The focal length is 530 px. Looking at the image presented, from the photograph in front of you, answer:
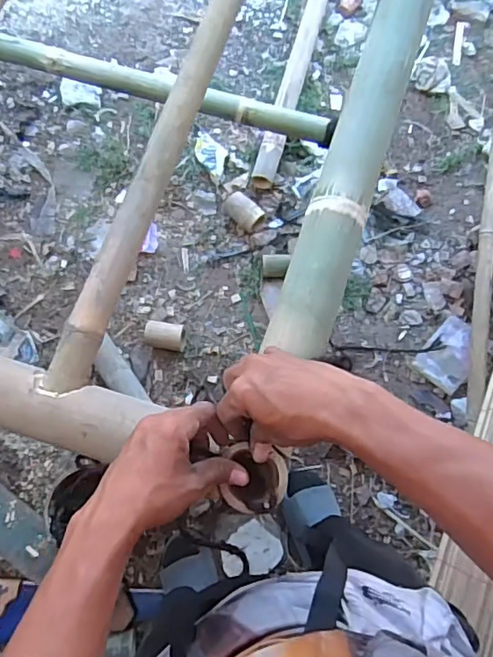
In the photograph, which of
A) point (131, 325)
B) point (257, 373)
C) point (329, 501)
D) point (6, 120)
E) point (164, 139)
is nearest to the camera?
point (257, 373)

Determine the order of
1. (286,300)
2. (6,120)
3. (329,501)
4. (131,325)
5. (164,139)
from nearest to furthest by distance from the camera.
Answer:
(286,300) < (164,139) < (329,501) < (131,325) < (6,120)

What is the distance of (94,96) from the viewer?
1.597 meters

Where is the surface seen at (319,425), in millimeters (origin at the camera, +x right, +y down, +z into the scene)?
(55, 73, 408)

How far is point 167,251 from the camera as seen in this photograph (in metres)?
1.518

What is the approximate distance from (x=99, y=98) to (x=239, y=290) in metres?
0.759

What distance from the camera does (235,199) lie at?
58.69 inches

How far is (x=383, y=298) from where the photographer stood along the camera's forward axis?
148.9cm

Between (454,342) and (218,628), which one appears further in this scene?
(454,342)

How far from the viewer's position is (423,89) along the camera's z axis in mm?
1645

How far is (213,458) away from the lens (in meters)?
0.480

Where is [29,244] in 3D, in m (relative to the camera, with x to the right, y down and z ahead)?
(-0.633, -0.246, 1.517)

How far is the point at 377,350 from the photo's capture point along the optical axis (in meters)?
1.446

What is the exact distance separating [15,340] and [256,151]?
872 mm

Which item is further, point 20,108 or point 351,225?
point 20,108

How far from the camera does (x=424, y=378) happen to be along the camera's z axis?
1423mm

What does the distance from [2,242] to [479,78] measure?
153.8cm

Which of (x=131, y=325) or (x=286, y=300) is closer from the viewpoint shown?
(x=286, y=300)

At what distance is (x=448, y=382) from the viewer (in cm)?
140.2

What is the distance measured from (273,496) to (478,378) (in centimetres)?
102.9

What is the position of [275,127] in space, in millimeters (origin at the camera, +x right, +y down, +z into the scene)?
(74, -519, 1352)

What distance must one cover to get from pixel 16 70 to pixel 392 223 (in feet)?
4.098

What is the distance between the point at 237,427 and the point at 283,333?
4.35 inches
